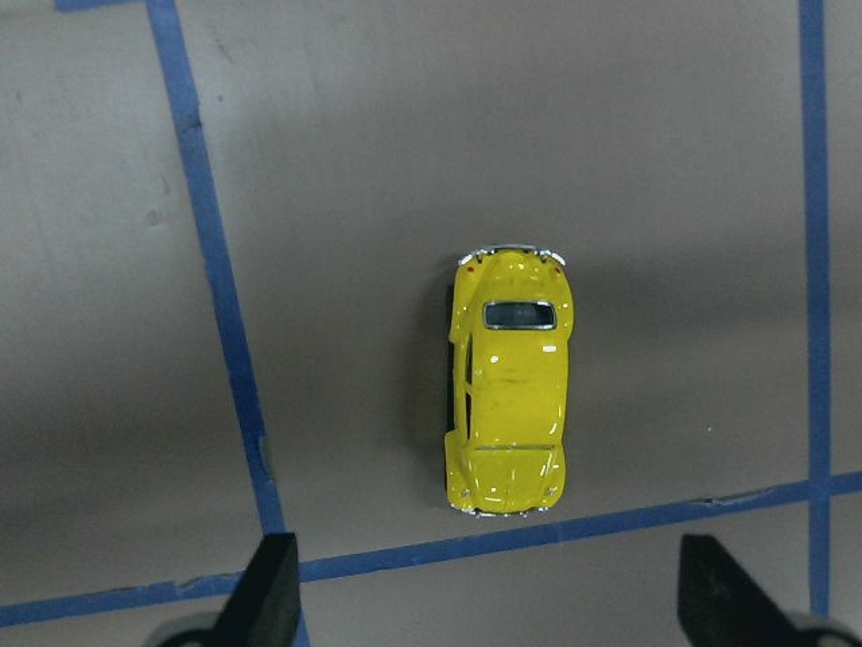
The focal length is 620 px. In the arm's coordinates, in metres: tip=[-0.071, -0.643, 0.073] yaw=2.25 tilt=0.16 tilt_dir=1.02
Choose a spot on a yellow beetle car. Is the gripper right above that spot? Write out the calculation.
Yellow beetle car: pixel (513, 306)
Going straight down, the gripper lands at: (462, 454)
Offset right in the image: about 0.016 m
Offset up in the image: about 0.052 m
Image right, in the arm's axes = (cos(yaw), sin(yaw)) = (cos(2.25), sin(2.25)) = (-0.628, 0.778)
Image up, in the arm's axes = (-sin(yaw), cos(yaw)) = (-0.778, -0.628)
Move = offset right * image right + offset up * image up = 0.016 * (-0.628, 0.778) + 0.052 * (-0.778, -0.628) = (-0.051, -0.020) m
New position = tip + move = (-0.071, -0.643) + (-0.051, -0.020) = (-0.122, -0.663) m
Distance to move = sqrt((-0.051)^2 + (-0.020)^2) = 0.055 m
Lined up (within 0.02 m)? 0.055 >= 0.02, so no
